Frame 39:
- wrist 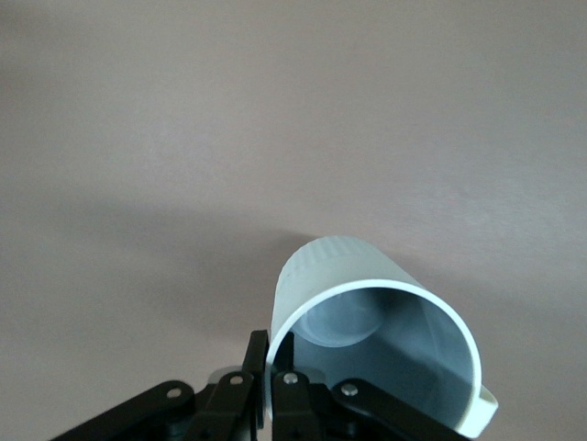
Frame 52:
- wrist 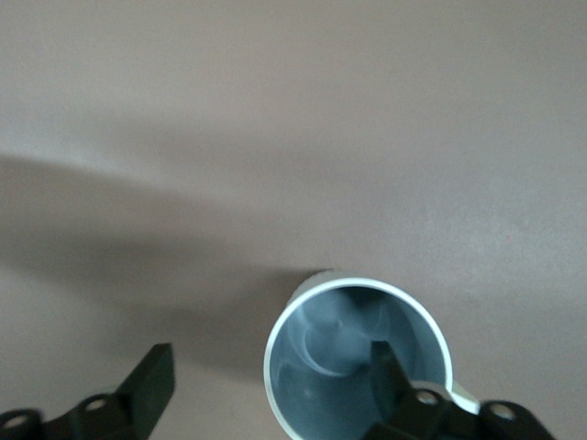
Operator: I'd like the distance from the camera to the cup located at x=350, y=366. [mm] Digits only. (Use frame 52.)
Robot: 236
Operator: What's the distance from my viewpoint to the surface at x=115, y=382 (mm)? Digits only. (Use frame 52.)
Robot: 251
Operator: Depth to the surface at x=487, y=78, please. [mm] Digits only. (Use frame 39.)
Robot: 276
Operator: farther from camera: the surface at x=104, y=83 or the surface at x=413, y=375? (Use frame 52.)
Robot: surface at x=104, y=83
